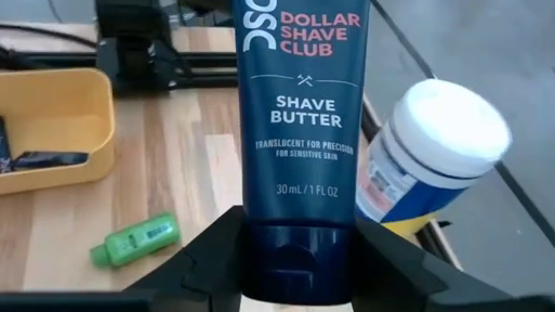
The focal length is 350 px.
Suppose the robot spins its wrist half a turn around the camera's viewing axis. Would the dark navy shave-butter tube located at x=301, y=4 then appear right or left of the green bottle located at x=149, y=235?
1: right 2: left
2
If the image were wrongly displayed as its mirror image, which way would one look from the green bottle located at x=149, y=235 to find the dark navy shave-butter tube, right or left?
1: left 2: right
1
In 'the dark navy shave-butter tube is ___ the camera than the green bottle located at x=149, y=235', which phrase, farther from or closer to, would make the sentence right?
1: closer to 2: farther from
1
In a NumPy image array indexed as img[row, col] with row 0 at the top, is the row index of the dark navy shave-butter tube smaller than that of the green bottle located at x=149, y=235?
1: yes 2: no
1
